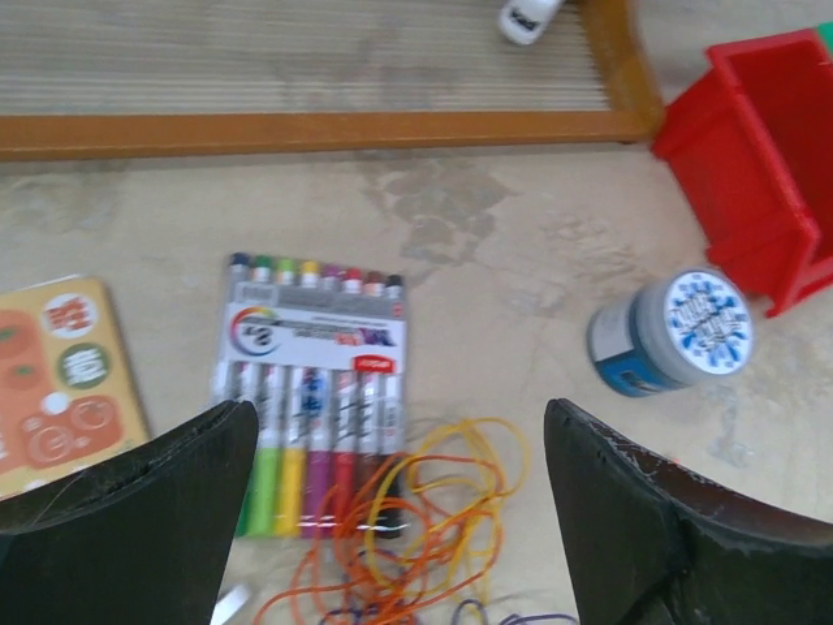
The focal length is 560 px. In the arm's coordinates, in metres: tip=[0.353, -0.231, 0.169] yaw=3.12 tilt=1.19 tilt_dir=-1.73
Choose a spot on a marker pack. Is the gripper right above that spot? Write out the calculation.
Marker pack: pixel (316, 430)
Spot straight below the gripper: (321, 459)
Error right in the image: about -0.003 m
Error up in the image: about 0.014 m
Image right, in the arm's axes = (cos(yaw), sin(yaw)) = (cos(3.12), sin(3.12)) = (-1.000, 0.022)
Image up, in the arm's axes = (-sin(yaw), cos(yaw)) = (-0.022, -1.000)
Move = error right * image right + error up * image up = -0.003 * (-1.000, 0.022) + 0.014 * (-0.022, -1.000) = (0.003, -0.014) m
Target = tip + move = (0.353, -0.231) + (0.003, -0.014) = (0.356, -0.245) m
Distance to move = sqrt(0.003^2 + (-0.014)^2) = 0.014 m
Lined up (within 0.02 m)? 0.014 < 0.02, so yes
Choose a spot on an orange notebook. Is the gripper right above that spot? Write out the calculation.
Orange notebook: pixel (11, 378)
Spot straight below the gripper: (321, 459)
Error right in the image: about -0.139 m
Error up in the image: about 0.031 m
Image right, in the arm's axes = (cos(yaw), sin(yaw)) = (cos(3.12), sin(3.12)) = (-1.000, 0.022)
Image up, in the arm's axes = (-sin(yaw), cos(yaw)) = (-0.022, -1.000)
Move = error right * image right + error up * image up = -0.139 * (-1.000, 0.022) + 0.031 * (-0.022, -1.000) = (0.138, -0.034) m
Target = tip + move = (0.353, -0.231) + (0.138, -0.034) = (0.491, -0.265) m
Distance to move = sqrt(0.138^2 + (-0.034)^2) = 0.142 m
Lined up (within 0.02 m)? 0.142 >= 0.02, so no
